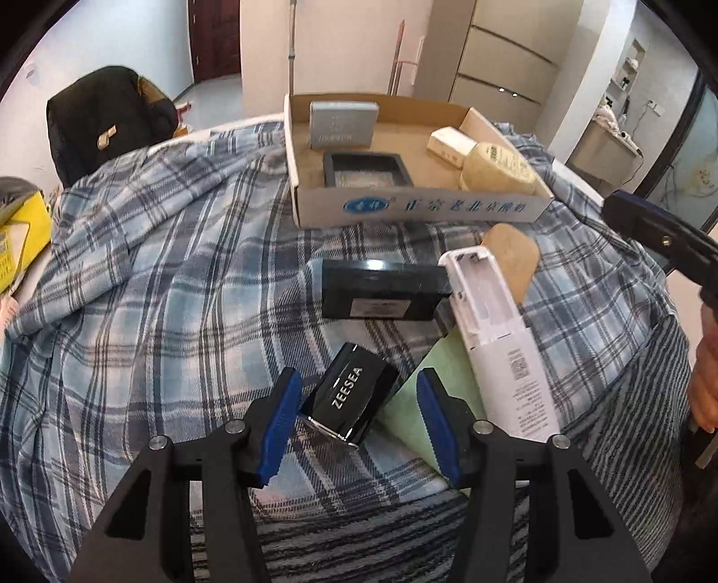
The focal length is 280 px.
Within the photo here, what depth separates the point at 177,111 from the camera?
0.810 metres

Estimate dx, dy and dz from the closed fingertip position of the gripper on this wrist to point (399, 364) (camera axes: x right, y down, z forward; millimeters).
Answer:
(22, -1, 18)

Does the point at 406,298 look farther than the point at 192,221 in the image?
No

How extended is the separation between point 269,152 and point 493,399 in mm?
278

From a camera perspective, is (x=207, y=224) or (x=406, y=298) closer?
(x=406, y=298)

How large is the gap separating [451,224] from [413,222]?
35 millimetres

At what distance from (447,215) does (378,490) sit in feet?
0.634

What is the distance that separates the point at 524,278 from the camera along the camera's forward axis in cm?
16.0

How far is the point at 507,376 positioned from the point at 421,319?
6.3cm

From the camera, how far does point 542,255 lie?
21.1cm

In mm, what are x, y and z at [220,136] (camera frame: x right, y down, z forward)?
(-159, -191, 245)

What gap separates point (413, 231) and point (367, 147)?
0.129m

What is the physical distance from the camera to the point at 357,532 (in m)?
0.091

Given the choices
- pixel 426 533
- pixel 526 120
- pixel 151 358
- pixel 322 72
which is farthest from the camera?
pixel 322 72

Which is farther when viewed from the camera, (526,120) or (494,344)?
(526,120)

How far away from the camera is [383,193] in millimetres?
172

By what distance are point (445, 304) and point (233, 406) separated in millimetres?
141

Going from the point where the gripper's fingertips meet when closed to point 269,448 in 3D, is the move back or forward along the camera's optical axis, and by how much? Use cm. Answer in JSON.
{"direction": "back", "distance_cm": 6.3}

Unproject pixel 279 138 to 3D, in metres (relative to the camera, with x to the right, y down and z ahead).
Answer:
(-0.086, -0.179, 0.253)

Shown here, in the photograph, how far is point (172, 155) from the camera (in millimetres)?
214

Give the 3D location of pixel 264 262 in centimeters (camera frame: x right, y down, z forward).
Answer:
(-6.3, -2.7, 17.5)

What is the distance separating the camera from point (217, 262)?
166 mm

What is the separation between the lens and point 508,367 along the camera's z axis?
12.3 centimetres

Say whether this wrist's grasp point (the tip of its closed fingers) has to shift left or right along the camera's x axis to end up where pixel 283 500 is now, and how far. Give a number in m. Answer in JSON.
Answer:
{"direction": "left", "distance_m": 0.034}

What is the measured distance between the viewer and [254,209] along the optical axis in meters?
0.196

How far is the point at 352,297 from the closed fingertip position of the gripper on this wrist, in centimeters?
3.9

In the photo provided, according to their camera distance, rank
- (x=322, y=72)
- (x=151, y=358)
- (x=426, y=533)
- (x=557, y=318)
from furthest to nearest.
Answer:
(x=322, y=72) > (x=557, y=318) > (x=151, y=358) > (x=426, y=533)
